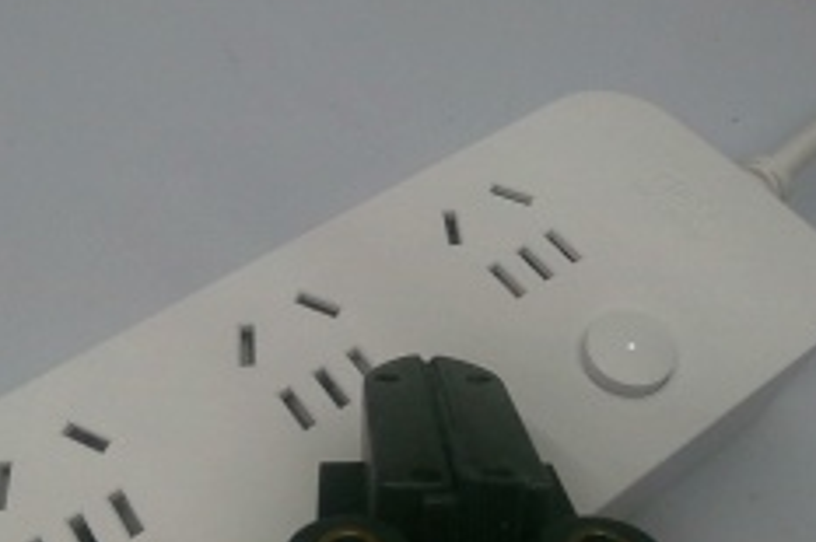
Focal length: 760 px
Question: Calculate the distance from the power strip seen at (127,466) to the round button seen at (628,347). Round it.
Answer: ~0.08 meters

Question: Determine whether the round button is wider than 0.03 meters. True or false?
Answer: False.

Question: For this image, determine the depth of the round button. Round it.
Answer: I'd estimate 0.12 meters.

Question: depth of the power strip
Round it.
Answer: The power strip sits about 0.11 meters away.

